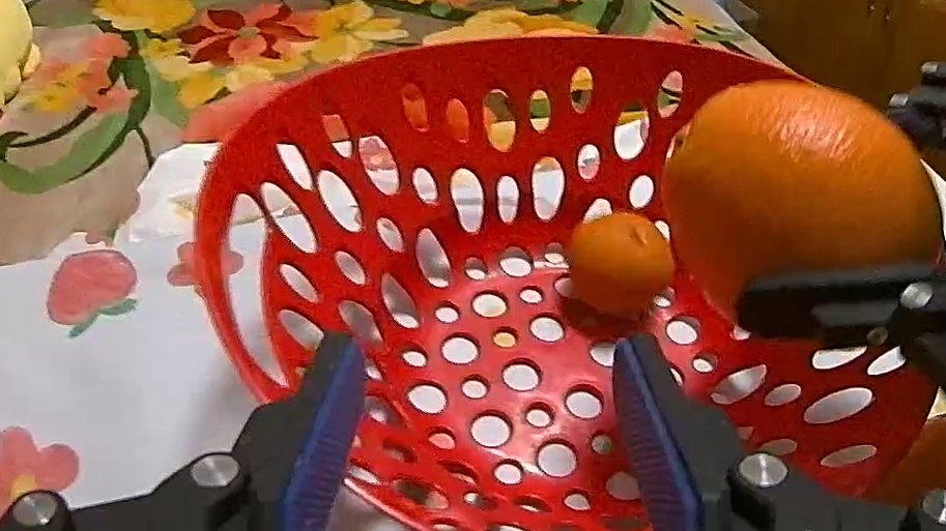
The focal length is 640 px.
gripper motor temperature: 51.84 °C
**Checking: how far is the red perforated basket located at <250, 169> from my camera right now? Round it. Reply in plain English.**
Judging by eye, the red perforated basket located at <250, 169> is 19 cm from the camera.

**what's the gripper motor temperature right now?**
the gripper motor is at 51.84 °C.

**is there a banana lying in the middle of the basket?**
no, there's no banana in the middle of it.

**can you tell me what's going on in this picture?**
a robot gripper is over a red plastic basket full of holes with an orange fruit inside, while another orange is held up at the right, all on a table with a flowery cloth.

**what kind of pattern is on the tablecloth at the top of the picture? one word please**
floral

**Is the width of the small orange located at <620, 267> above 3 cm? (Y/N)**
Y

